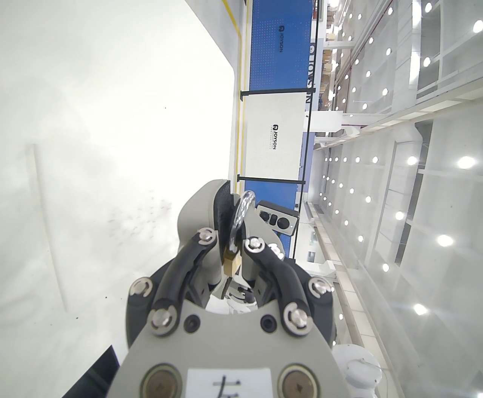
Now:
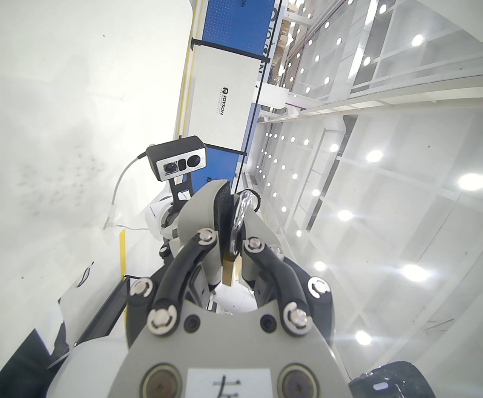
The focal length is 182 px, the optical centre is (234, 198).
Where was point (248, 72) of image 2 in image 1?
[295, 106]
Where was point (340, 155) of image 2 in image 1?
[422, 167]
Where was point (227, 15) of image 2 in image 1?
[268, 63]
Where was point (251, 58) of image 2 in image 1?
[296, 93]
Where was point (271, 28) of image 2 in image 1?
[312, 61]
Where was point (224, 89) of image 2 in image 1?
[274, 126]
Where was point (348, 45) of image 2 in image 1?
[400, 52]
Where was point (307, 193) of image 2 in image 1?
[388, 217]
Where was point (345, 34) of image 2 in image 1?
[393, 43]
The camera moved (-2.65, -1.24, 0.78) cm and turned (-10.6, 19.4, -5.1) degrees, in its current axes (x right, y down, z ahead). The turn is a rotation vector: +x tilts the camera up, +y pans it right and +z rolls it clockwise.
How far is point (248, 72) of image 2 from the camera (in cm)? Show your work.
Same point in image 1: (295, 106)
Lens distortion: small
Corrected for the turn = (295, 106) rotated by (10.6, -19.4, 5.1) degrees = (244, 70)
Shift in x = 244 - 248 = -4 px, too small to triangulate
Estimated depth: about 245.4 cm
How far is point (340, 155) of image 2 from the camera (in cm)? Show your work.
Same point in image 1: (422, 167)
Lens distortion: too large to triangulate
Estimated depth: about 494.4 cm
